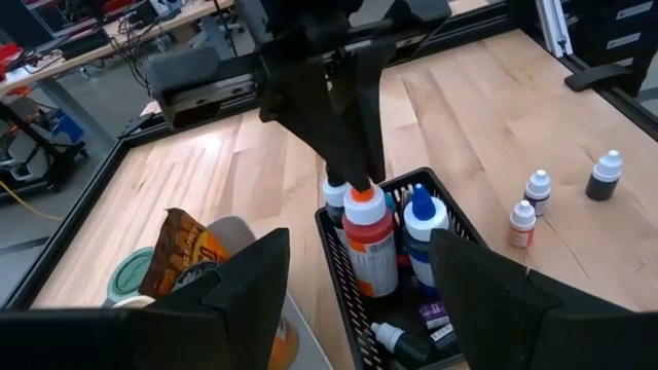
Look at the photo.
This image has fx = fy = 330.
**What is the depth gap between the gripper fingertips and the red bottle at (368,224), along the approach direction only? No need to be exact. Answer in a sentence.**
Projected onto the approach axis, the distance from the fingertips to the red bottle at (368,224) comes to 10 cm.

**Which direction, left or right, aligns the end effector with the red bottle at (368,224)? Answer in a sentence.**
The side of the gripper that the red bottle at (368,224) is on is the right.

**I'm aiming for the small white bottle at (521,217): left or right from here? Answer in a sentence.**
Relative to my fingers, the small white bottle at (521,217) is on my right.

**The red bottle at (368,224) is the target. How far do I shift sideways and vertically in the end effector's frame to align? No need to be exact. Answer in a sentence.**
In the gripper's frame, pointing the fingers straight at the red bottle at (368,224) calls for a shift of 1 cm to the right and 4 cm down.

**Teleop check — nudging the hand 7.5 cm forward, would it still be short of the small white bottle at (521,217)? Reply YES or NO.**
YES

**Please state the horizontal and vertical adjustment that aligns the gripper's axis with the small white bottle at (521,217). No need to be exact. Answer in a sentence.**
Aligning the claw with the small white bottle at (521,217) in the gripper's own frame takes 14 cm to the right and 5 cm down.

